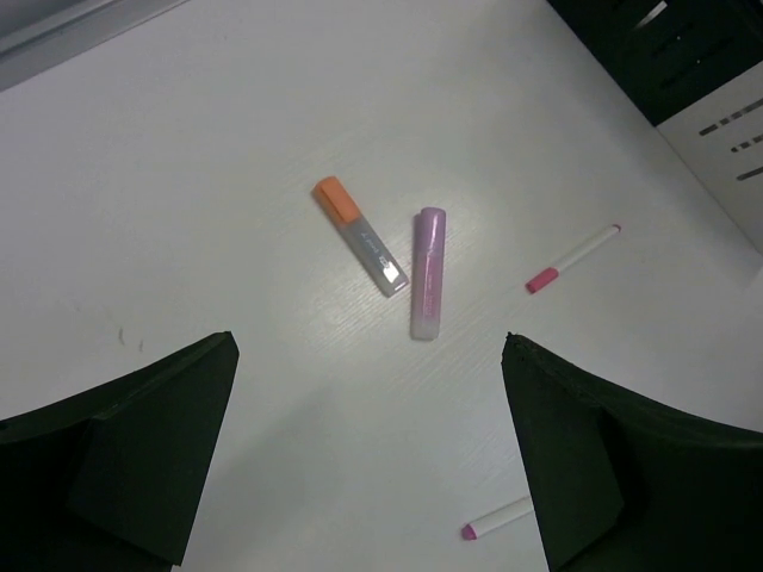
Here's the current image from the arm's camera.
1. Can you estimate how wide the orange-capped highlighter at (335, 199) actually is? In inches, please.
1.0 inches
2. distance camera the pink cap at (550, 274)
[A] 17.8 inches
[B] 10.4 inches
[A] 17.8 inches
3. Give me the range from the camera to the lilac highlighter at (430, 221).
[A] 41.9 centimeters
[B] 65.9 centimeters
[A] 41.9 centimeters
